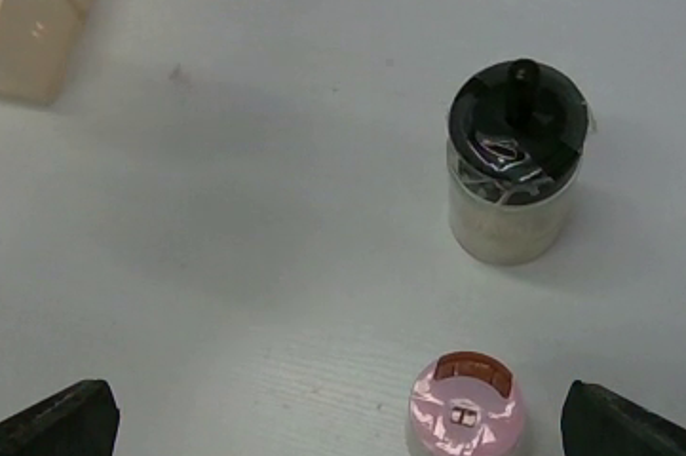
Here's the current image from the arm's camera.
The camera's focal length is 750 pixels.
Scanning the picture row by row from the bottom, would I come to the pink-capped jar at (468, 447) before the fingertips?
Yes.
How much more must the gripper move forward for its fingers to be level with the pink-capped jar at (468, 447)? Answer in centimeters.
Around 6.5 cm to go.
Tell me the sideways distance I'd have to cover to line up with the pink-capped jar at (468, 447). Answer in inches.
Maybe 2.1 in right.
